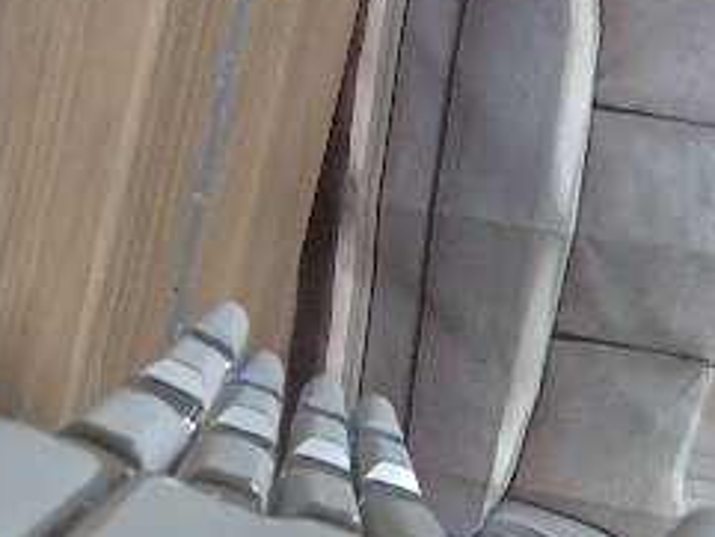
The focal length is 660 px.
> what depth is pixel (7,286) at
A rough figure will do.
216mm
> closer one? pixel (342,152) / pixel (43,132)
Pixel (43,132)
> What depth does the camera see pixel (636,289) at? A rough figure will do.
540mm
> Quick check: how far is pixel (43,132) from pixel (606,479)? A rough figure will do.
510mm
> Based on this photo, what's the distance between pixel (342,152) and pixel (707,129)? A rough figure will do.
307mm
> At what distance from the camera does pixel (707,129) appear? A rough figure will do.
535mm
